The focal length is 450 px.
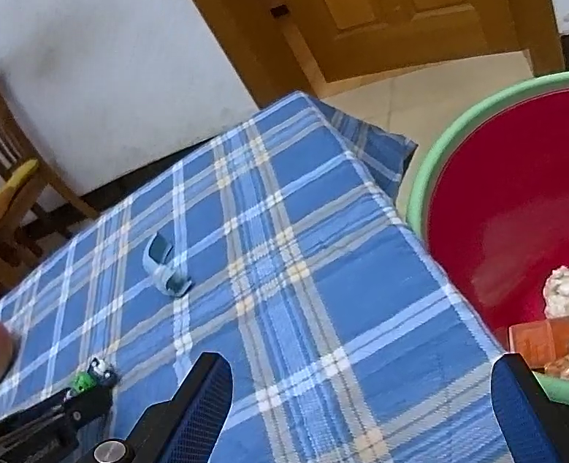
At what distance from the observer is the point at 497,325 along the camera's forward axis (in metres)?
0.384

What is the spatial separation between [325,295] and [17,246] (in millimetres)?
1722

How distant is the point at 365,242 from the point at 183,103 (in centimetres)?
143.2

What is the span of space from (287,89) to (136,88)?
554 mm

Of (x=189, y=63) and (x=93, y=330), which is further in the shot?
(x=189, y=63)

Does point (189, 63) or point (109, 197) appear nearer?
point (189, 63)

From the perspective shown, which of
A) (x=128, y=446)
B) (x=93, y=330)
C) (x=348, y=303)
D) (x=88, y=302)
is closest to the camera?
(x=128, y=446)

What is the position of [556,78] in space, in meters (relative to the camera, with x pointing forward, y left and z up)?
(0.269, -0.191, 0.113)

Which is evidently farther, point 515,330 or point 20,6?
point 20,6

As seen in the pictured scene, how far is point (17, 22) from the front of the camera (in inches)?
54.09

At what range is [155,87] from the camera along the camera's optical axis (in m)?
1.508

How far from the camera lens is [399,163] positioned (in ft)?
1.672

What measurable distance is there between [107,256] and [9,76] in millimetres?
1673

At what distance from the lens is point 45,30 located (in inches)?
54.75

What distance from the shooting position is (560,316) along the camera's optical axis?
0.368 meters

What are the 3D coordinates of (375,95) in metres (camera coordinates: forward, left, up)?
(1.502, -0.304, 0.475)

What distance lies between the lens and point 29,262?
5.334 feet

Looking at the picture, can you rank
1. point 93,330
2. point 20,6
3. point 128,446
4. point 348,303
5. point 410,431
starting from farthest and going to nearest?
point 20,6, point 93,330, point 348,303, point 410,431, point 128,446

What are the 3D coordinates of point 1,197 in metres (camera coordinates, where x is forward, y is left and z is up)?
(1.559, 1.155, 0.137)

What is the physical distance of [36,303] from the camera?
0.430m

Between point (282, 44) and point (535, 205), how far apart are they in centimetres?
134.5

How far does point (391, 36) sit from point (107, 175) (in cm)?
130.9

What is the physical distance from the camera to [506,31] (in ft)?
4.082
